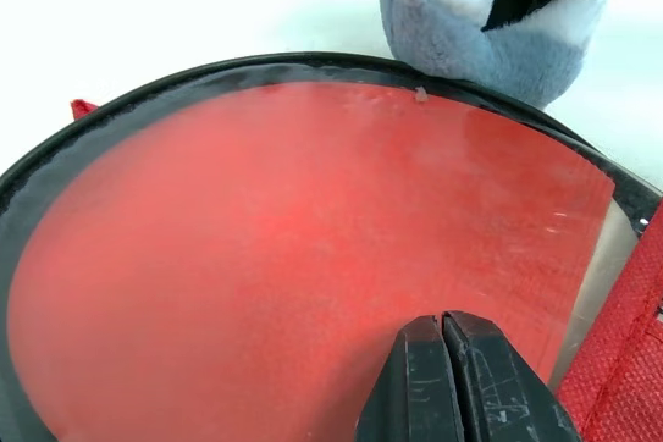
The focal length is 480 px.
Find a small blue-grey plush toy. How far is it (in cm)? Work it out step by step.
Position in the image: (510, 37)
Edge pixels: (390, 45), (586, 45)
Span in pixels = 586 − 390 = 196 px
Actual span ≈ 6.7 cm
Depth = focal length × actual span ÷ span in pixels = 480 × 6.7 ÷ 196 = 16.4 cm
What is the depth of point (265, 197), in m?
0.131
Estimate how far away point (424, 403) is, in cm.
6.6
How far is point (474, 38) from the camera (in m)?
0.154
